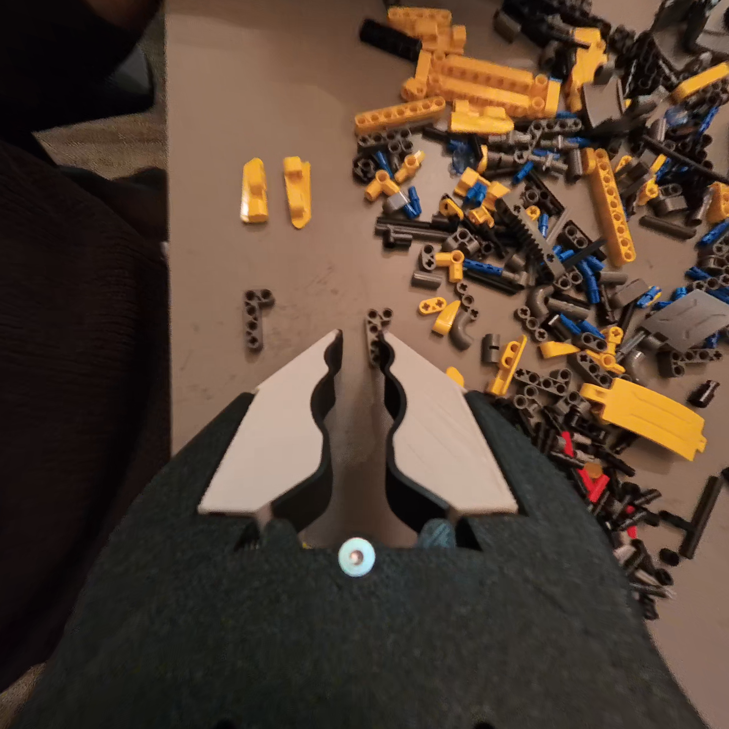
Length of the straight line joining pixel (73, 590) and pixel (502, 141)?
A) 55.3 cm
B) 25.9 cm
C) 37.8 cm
C) 37.8 cm

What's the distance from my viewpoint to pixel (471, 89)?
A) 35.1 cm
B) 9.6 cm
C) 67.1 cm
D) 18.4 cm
D) 18.4 cm

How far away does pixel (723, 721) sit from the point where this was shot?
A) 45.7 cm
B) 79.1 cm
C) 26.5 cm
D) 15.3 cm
D) 15.3 cm

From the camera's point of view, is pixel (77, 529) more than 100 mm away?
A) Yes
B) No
A) Yes

